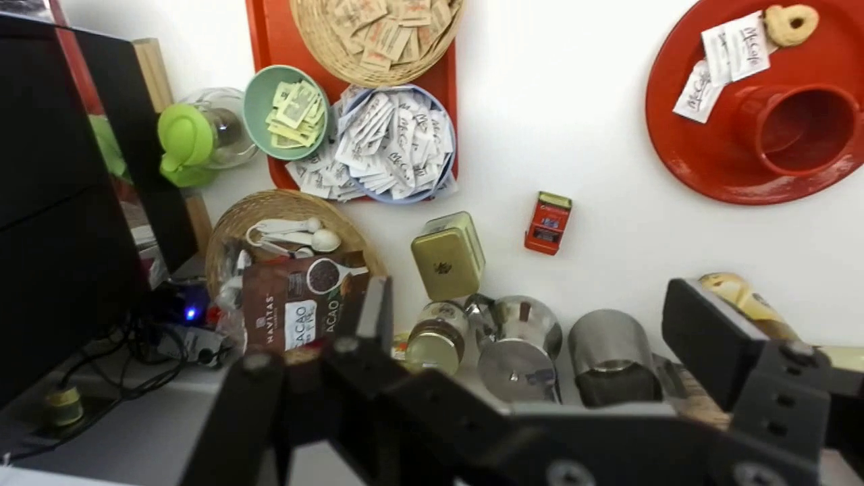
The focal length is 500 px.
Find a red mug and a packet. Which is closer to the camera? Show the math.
Red mug: at (796, 120), depth ≈ 56.3 cm
Packet: at (304, 292), depth ≈ 64.9 cm
Comparison: 56.3 < 64.9
Closer: red mug
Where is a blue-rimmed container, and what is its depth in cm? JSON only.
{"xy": [385, 198], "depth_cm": 63.5}
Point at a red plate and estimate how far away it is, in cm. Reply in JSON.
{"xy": [703, 154], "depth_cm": 60.3}
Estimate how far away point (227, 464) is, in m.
0.081
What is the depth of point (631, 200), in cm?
64.4
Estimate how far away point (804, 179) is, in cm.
57.4
